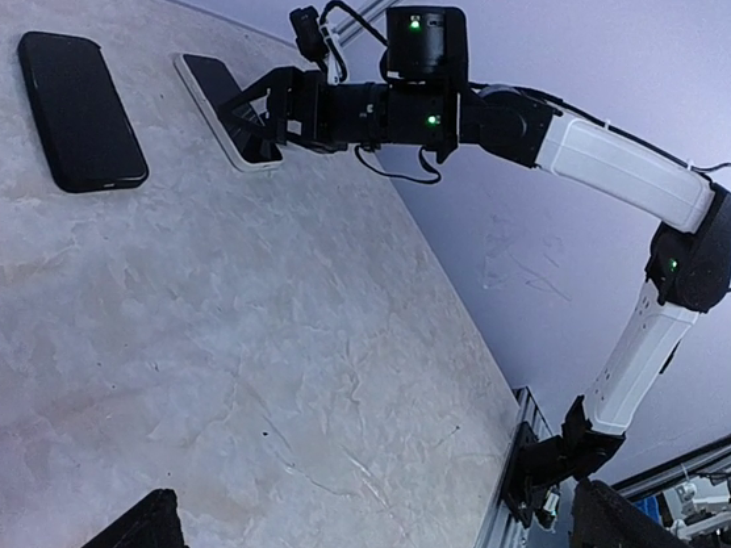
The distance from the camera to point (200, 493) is 8.9 in.
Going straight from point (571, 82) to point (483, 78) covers 5.9 in.
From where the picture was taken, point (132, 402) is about 8.8 in away.
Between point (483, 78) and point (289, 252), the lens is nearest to point (289, 252).
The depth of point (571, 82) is 26.0 in.
